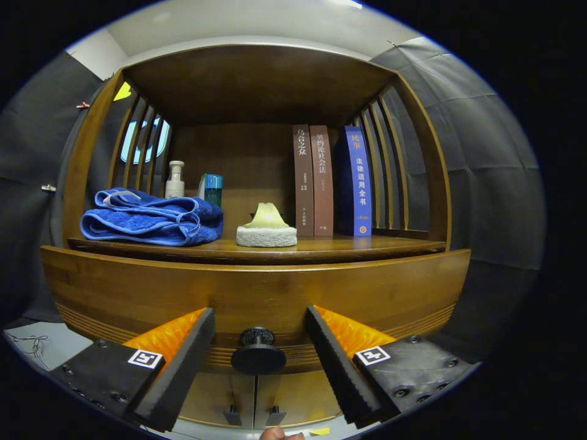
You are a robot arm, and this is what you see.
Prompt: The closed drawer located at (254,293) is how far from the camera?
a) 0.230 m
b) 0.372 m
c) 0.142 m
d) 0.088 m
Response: c) 0.142 m

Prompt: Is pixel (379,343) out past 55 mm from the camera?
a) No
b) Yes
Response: b) Yes

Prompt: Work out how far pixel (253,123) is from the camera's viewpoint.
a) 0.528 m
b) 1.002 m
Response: a) 0.528 m

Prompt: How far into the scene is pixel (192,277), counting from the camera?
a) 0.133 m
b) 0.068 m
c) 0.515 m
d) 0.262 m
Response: a) 0.133 m

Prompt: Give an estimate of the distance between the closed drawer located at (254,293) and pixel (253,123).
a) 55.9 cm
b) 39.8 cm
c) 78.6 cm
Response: a) 55.9 cm

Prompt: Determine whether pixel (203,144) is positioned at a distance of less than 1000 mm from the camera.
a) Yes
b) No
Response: a) Yes

